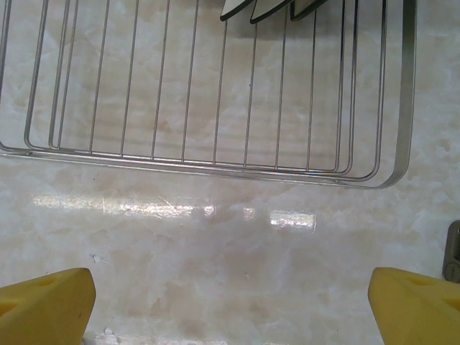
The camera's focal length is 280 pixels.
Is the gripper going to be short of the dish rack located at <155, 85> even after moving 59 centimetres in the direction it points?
no
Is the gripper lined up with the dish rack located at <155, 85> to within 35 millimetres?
no
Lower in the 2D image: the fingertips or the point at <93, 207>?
the fingertips
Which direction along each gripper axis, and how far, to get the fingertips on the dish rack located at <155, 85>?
7.9 centimetres left; 2.8 centimetres up; 24.5 centimetres forward
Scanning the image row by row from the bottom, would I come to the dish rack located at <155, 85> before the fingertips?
no
